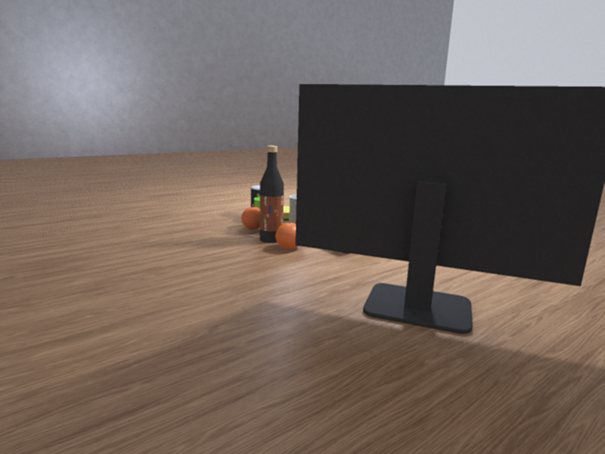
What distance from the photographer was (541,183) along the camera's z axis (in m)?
0.769

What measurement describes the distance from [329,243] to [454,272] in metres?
0.404

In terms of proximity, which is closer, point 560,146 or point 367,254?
point 560,146

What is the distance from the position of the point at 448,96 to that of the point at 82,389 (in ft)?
2.614

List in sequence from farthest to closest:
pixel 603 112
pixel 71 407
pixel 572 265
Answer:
pixel 572 265
pixel 603 112
pixel 71 407

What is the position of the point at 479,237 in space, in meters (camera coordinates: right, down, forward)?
(0.353, 0.022, 0.831)

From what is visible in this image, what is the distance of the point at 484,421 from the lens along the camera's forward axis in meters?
0.584

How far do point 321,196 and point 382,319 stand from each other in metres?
0.295

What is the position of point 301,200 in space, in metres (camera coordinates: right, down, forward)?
(-0.003, -0.059, 0.944)

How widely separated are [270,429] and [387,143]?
22.47 inches

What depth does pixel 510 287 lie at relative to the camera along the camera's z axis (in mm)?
1035

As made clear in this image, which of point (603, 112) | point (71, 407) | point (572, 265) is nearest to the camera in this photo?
point (71, 407)

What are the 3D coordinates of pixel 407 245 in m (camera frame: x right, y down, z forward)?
(0.225, 0.039, 0.885)

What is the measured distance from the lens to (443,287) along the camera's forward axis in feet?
3.359

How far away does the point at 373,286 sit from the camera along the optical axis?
3.271 feet

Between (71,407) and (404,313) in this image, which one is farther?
(404,313)

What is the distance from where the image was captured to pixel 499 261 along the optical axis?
0.829 m

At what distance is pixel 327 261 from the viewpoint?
1179 millimetres

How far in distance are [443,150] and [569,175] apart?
8.81 inches

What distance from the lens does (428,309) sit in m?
0.877

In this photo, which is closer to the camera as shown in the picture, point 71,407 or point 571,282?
point 71,407

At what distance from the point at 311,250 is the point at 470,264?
1.706 ft

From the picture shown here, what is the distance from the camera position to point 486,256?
835mm
